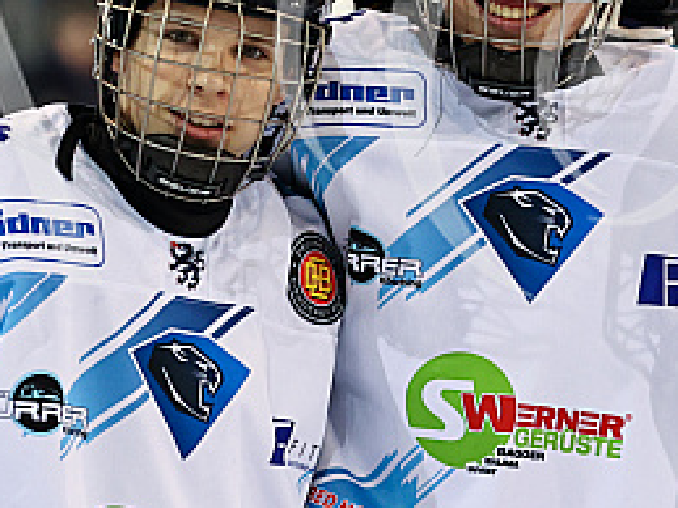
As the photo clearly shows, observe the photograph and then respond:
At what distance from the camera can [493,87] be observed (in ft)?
14.4

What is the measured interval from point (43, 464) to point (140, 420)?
11cm

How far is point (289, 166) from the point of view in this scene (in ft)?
15.0

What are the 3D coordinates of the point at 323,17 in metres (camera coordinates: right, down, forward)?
(-0.02, -0.25, 4.29)

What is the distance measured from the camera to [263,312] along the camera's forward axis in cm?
411

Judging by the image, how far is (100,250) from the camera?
4.00 meters

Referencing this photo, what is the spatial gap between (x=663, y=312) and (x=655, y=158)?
7.9 inches

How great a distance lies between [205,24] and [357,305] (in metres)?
0.56

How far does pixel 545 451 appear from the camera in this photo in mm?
4317

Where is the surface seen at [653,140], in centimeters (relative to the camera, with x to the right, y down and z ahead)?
(35, -13, 449)

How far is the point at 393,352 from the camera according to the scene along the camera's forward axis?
14.4 feet

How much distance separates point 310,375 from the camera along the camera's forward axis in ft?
13.7

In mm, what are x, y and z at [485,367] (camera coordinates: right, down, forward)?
(157, 122, 4329)

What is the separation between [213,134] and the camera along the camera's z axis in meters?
3.94

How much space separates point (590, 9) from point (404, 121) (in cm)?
26

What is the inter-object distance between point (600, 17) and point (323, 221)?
387 mm

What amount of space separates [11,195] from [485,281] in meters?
0.62

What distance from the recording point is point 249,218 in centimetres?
420
